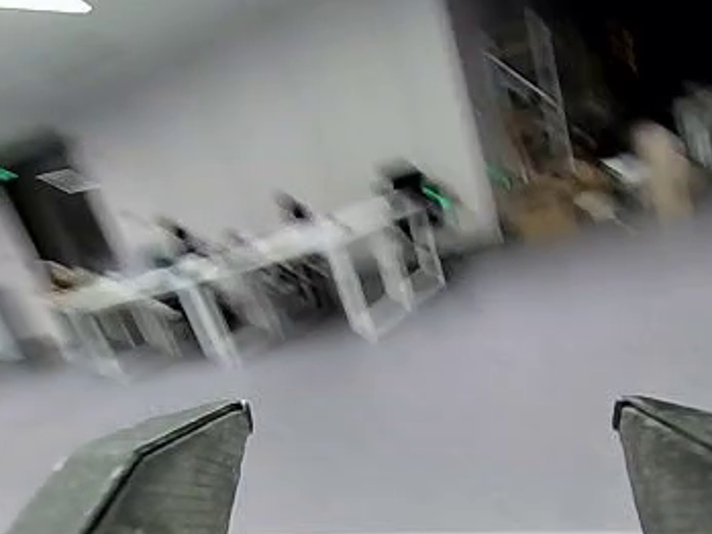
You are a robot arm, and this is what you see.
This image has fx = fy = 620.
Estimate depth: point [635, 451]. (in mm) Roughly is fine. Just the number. 87
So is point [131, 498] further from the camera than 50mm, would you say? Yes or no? yes
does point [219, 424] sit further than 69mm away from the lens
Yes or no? yes
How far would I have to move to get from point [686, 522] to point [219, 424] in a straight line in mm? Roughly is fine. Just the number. 66
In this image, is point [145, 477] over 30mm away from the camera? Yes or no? yes
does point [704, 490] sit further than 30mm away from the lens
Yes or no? yes
